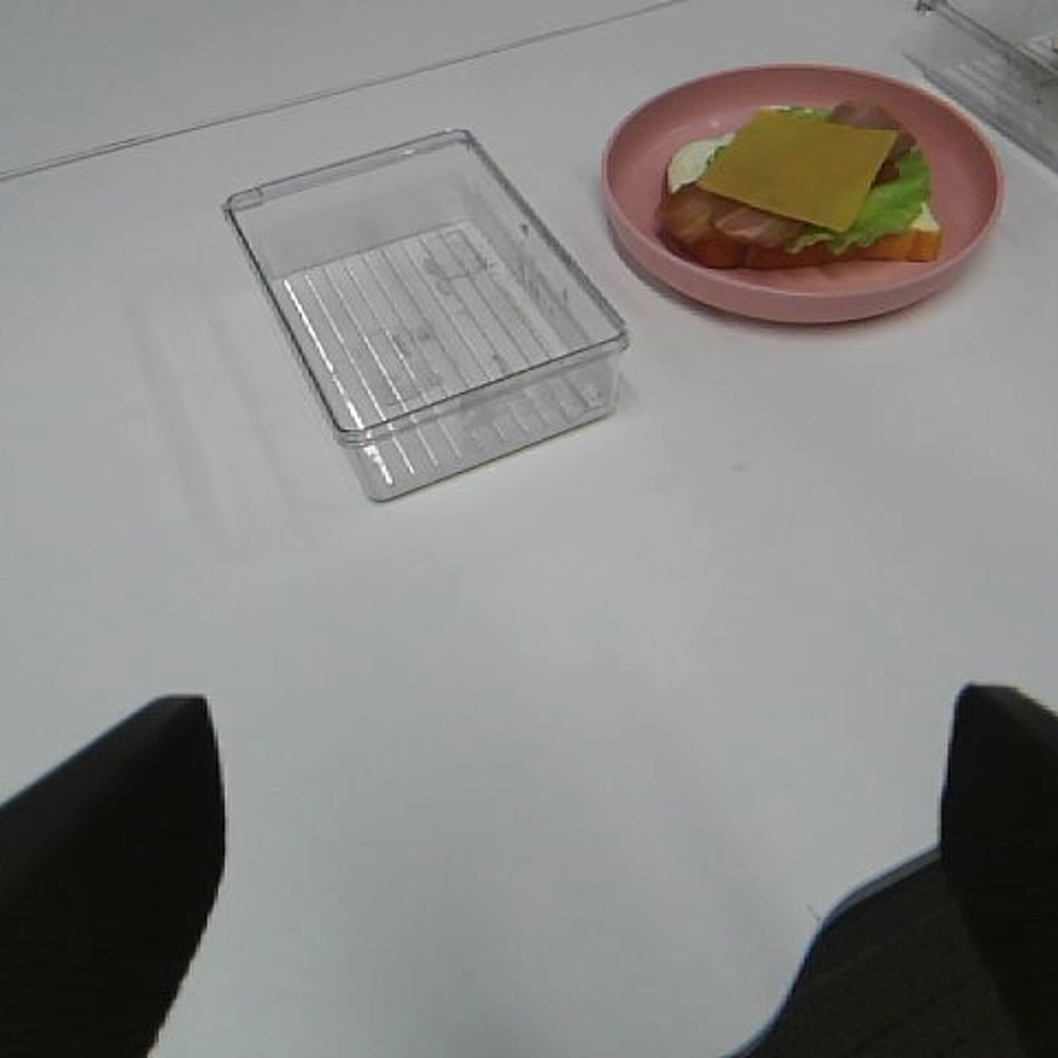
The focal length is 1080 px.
**Whats the length of the sandwich at pixel x=801, y=188
(in meters)**
0.136

**What is the true 3D distance from the sandwich at pixel x=801, y=188 to the plate at pixel x=840, y=292? (in meters)**
0.065

**How far off is the sandwich at pixel x=801, y=188 from whoever took this picture? (in meters)**
0.546

